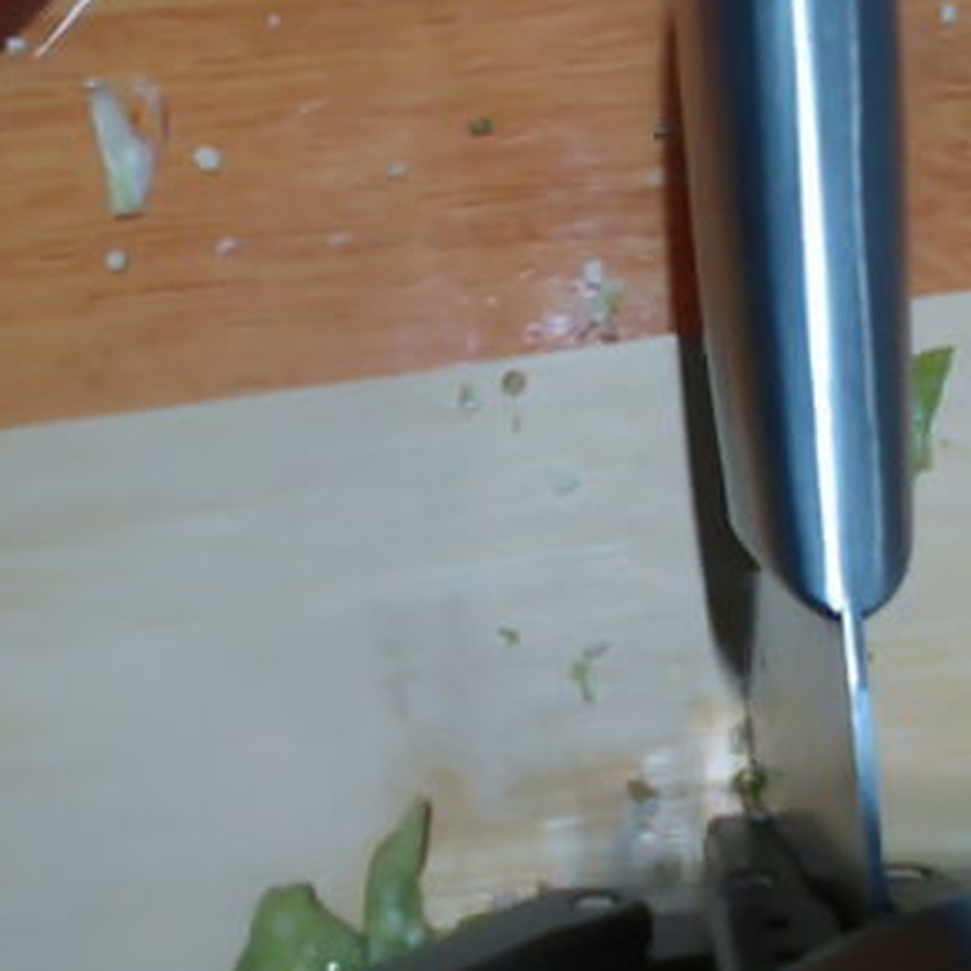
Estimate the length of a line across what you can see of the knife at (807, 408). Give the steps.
Physical size ≈ 2.1 cm
Edge pixels: (716, 413), (909, 403)
Size in pixels = sqrt((909 - 716)^2 + (413 - 403)^2) = 193 px
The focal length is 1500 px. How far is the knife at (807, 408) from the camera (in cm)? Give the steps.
Distance from the camera = focal length * physical size / size in pixels = 1500 * 2.1 / 193 = 16.3 cm
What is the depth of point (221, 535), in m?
0.238
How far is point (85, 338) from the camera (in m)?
0.263
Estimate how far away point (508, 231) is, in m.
0.261
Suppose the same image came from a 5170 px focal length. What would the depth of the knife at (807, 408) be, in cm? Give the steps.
Distance from the camera = focal length * physical size / size in pixels = 5170 * 2.1 / 193 = 56.3 cm
